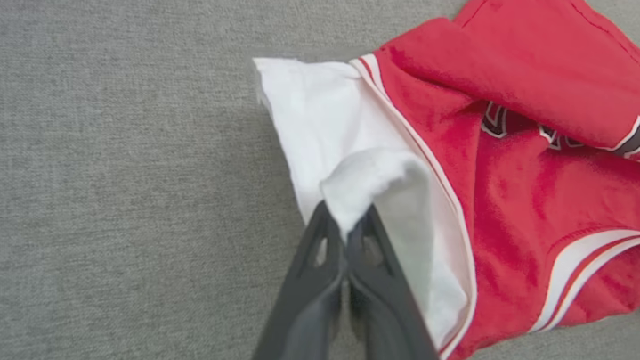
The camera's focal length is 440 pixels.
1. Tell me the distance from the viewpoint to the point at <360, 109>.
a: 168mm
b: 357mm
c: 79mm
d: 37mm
a: 168mm
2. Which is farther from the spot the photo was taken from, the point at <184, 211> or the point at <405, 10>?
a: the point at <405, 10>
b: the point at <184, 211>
a: the point at <405, 10>
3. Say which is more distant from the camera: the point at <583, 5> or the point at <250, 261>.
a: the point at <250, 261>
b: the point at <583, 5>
b: the point at <583, 5>
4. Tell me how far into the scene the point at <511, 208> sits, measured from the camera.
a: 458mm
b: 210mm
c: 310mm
b: 210mm
